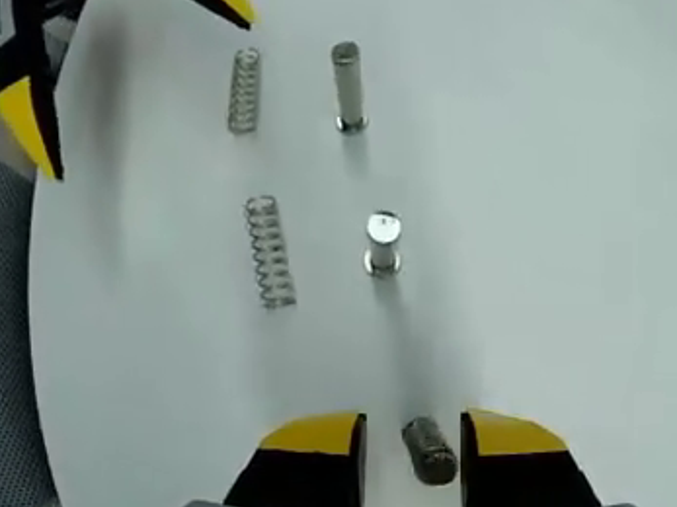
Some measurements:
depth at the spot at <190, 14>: 9.7 inches
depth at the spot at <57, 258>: 8.3 inches
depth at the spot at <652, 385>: 6.5 inches
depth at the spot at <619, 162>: 7.8 inches
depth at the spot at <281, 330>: 7.5 inches
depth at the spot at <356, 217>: 7.9 inches
